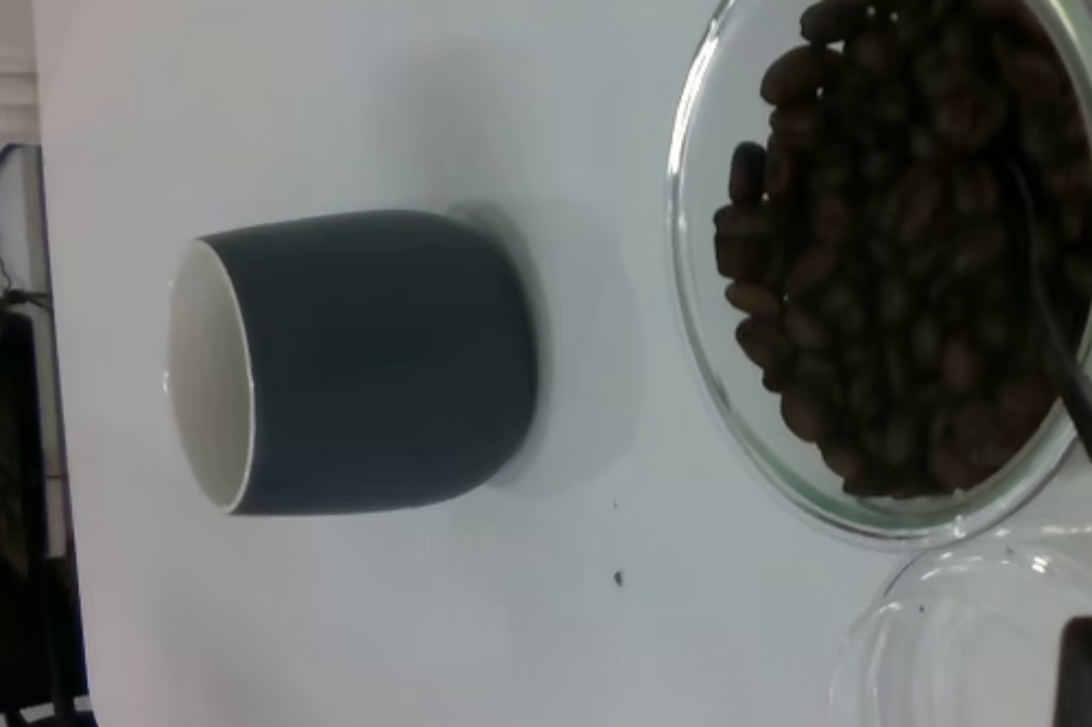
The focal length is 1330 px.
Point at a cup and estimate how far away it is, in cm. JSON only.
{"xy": [352, 350], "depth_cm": 36.9}
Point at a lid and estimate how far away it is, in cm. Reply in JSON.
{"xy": [948, 669], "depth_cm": 29.1}
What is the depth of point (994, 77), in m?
0.19
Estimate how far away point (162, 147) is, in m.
0.70
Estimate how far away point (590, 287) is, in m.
0.39
